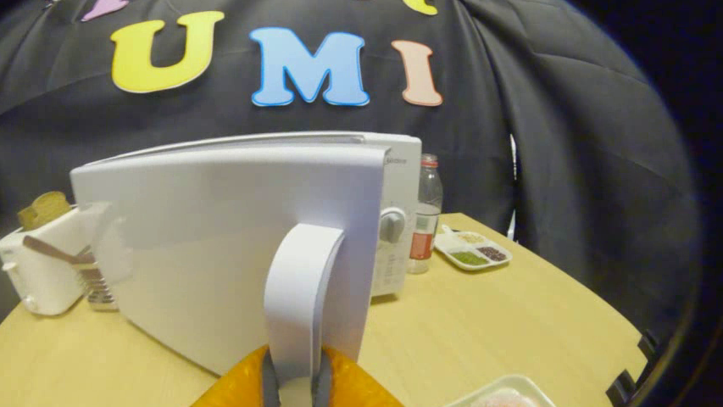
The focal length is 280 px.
Query: Is it more than 80 millimetres from the camera to the broad white microwave door near x=211, y=242?
Result: yes
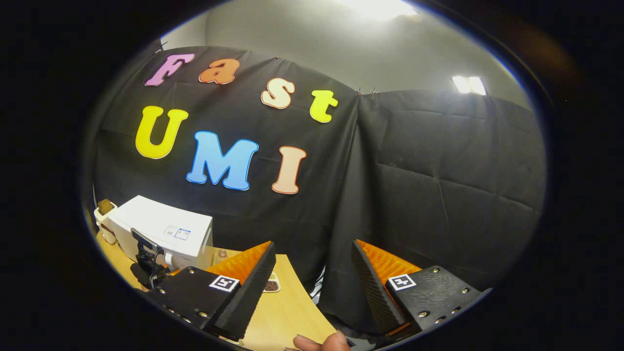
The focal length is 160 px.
Query: Is it more than 1900 millimetres from the camera to point x=324, y=227?
Result: no
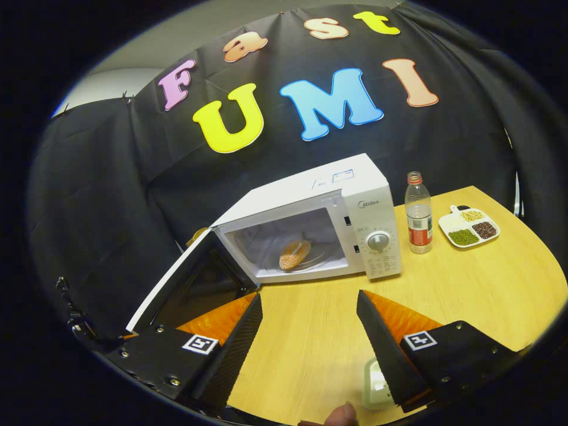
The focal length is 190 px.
Query: Is it more than 430 millimetres from the camera to point x=310, y=330?
Result: no
